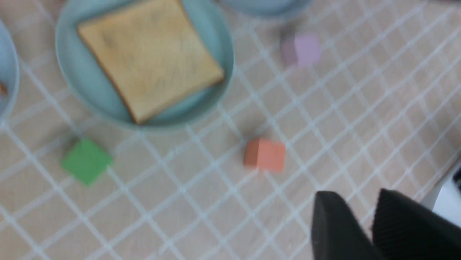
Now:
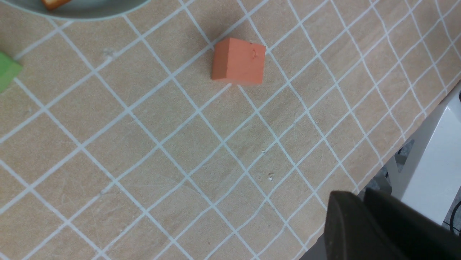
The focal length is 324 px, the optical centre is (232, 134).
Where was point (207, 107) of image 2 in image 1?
[240, 186]
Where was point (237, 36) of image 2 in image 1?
[263, 133]
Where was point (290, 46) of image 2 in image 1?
[305, 140]
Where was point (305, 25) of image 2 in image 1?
[316, 124]
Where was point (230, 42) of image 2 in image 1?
[259, 141]
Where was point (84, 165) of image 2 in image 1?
[147, 231]
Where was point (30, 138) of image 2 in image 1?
[113, 209]
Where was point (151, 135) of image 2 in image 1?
[197, 209]
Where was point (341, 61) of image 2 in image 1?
[346, 151]
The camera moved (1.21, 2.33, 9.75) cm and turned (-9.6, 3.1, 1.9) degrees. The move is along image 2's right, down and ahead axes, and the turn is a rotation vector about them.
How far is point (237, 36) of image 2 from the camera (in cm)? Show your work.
Same point in image 1: (263, 133)
Lens distortion: small
Without the rotation = (263, 133) rotated by (9.6, -3.1, -1.9) degrees = (245, 78)
Shift in y = 78 - 36 = 42 px
Pixels from centre = 78 - 134 = -56 px
Depth = (focal length * move down - pixels from centre * move ahead) / shift = (324 * 2.33 - (-56) * 9.75) / 42 = (754.92 - (-546)) / 42 = 1300.92 / 42 = 31.0 cm
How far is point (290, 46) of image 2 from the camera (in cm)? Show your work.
Same point in image 1: (305, 140)
Lens distortion: small
Without the rotation = (305, 140) rotated by (9.6, -3.1, -1.9) degrees = (287, 83)
Shift in y = 83 - 46 = 37 px
Pixels from centre = 83 - 134 = -51 px
Depth = (focal length * move down - pixels from centre * move ahead) / shift = (324 * 2.33 - (-51) * 9.75) / 37 = (754.92 - (-497.25)) / 37 = 1252.17 / 37 = 33.8 cm
